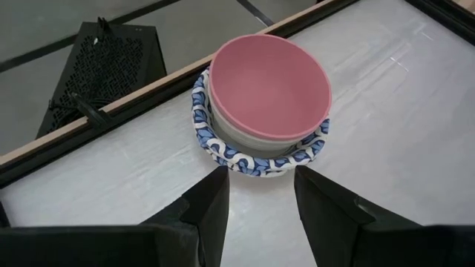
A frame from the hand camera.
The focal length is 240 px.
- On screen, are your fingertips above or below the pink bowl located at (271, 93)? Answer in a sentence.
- In the picture, the fingertips are below the pink bowl located at (271, 93).
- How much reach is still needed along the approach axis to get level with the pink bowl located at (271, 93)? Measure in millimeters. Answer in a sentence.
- The gripper's remaining advance to be level with the pink bowl located at (271, 93) is 219 millimeters.
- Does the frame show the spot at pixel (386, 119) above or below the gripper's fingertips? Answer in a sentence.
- The spot at pixel (386, 119) appears above the gripper's fingertips in the frame.
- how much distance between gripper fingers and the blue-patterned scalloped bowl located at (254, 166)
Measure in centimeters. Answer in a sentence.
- Measured from the fingertips, the blue-patterned scalloped bowl located at (254, 166) is 16.7 centimeters away.
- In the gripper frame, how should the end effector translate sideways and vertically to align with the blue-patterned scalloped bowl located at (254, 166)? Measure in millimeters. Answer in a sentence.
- Aligning the claw with the blue-patterned scalloped bowl located at (254, 166) in gripper coordinates takes 6 millimeters to the right and 73 millimeters down.
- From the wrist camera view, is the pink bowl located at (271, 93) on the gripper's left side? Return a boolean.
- False
